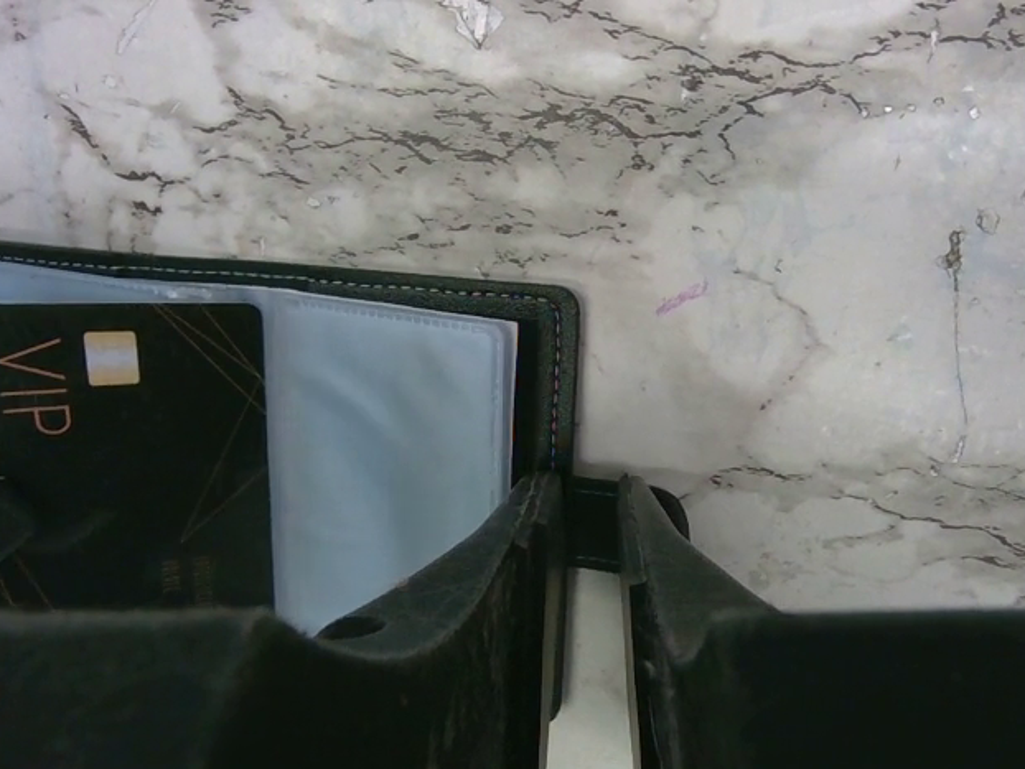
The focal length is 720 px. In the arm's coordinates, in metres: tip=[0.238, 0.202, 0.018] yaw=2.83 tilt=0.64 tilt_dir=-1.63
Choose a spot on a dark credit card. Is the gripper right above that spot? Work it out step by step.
Dark credit card: at (101, 396)
Spot straight below the gripper: (590, 484)
Offset right in the picture ~ -0.093 m
Offset up in the picture ~ 0.022 m
Picture right, in the arm's axes = (cos(yaw), sin(yaw)) = (cos(2.83), sin(2.83)) = (-0.952, 0.307)
Picture up, in the arm's axes = (-sin(yaw), cos(yaw)) = (-0.307, -0.952)
Move = offset right * picture right + offset up * picture up = -0.093 * (-0.952, 0.307) + 0.022 * (-0.307, -0.952) = (0.082, -0.049) m
New position = tip + move = (0.238, 0.202) + (0.082, -0.049) = (0.320, 0.153) m
Length of the move = sqrt(0.082**2 + (-0.049)**2) = 0.096 m
Lined up (within 0.02 m)? 0.096 >= 0.02, so no
